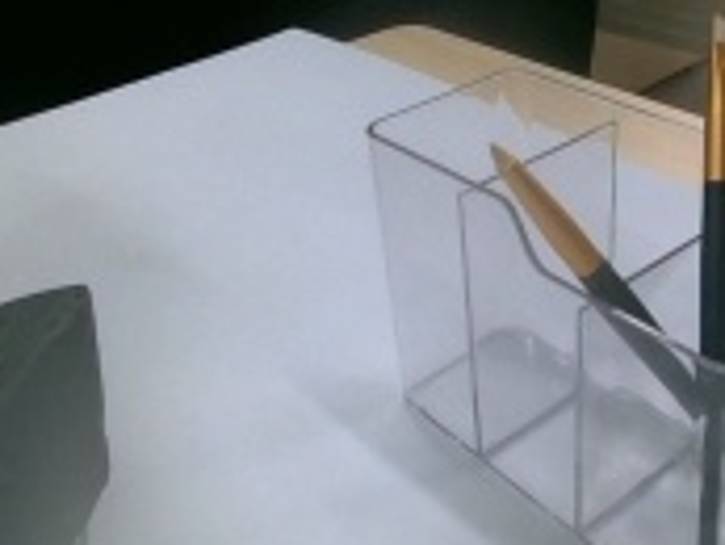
<question>Please tell me whether the spot at (714, 245) or the spot at (396, 513) is farther from the camera.</question>
<answer>The spot at (396, 513)</answer>
<question>What's the length of the vector from the spot at (31, 169) to the spot at (714, 245)?</question>
<answer>40 cm</answer>
<question>how far away is the spot at (576, 303) from the spot at (622, 245)</question>
<answer>7 cm</answer>
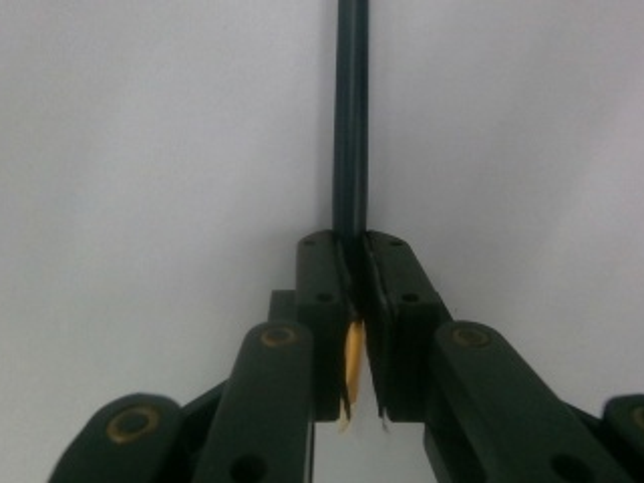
<question>What's the length of the vector from the spot at (55, 254) to the spot at (236, 109)?</question>
<answer>6 cm</answer>
<question>how far away is the spot at (488, 123) from the spot at (407, 232)</question>
<answer>3 cm</answer>
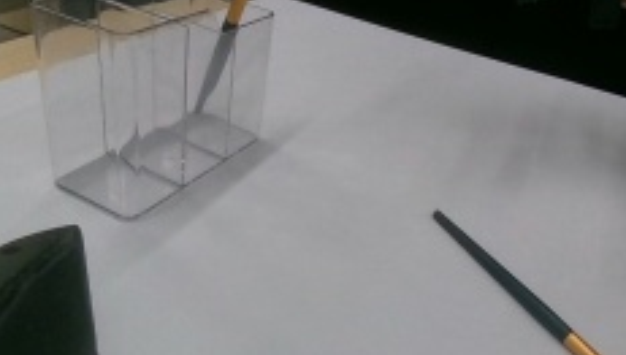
<question>What's the length of the vector from the spot at (204, 348) to the spot at (345, 180)?</question>
<answer>16 cm</answer>
<question>how far away is the spot at (424, 93) from the spot at (256, 9)</question>
<answer>20 cm</answer>
